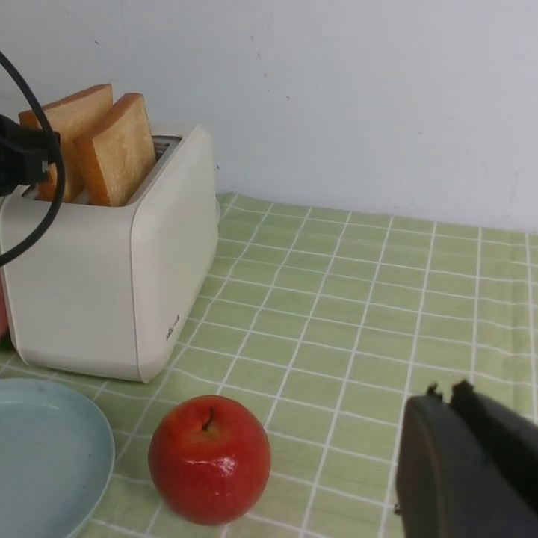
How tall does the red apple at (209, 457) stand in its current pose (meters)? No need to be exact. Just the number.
0.07
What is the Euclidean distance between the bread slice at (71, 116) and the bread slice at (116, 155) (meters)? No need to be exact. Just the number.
0.05
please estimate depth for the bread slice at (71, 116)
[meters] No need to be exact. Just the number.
0.53
